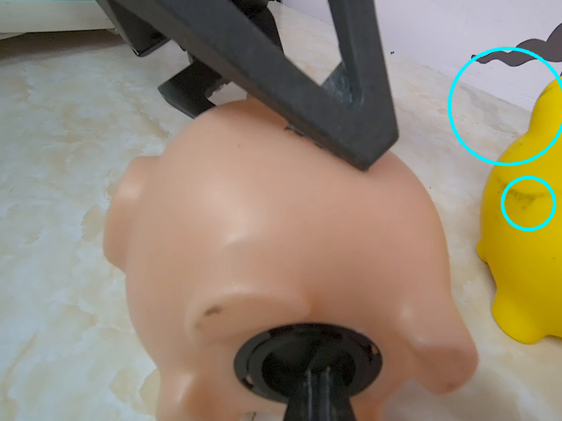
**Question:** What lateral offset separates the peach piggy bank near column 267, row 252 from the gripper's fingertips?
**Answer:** 13 millimetres to the left.

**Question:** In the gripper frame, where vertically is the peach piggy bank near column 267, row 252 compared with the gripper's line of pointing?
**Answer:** 43 millimetres up.

